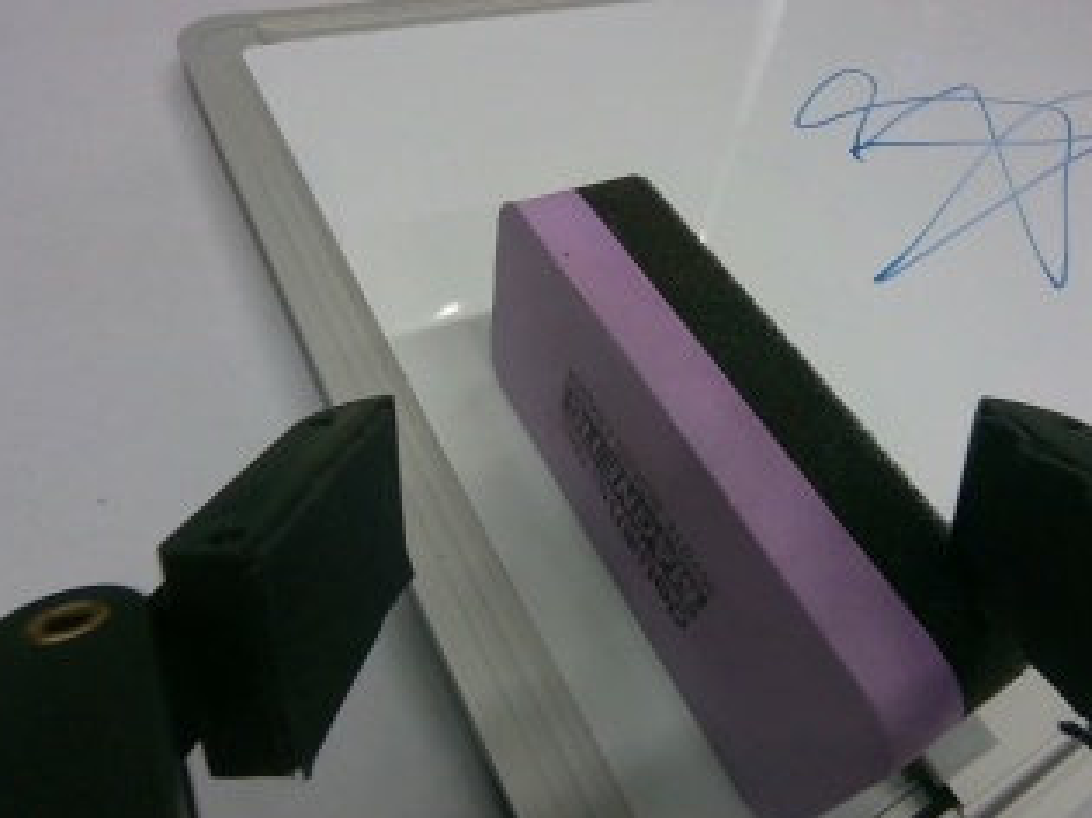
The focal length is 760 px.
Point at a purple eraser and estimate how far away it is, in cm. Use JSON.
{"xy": [802, 656], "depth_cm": 10.1}
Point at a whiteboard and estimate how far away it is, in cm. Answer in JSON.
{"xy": [1007, 192], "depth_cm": 25.7}
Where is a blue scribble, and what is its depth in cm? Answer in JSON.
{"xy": [840, 102], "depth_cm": 27.6}
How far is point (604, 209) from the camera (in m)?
0.136
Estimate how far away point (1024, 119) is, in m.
0.290
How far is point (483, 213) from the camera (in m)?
0.211
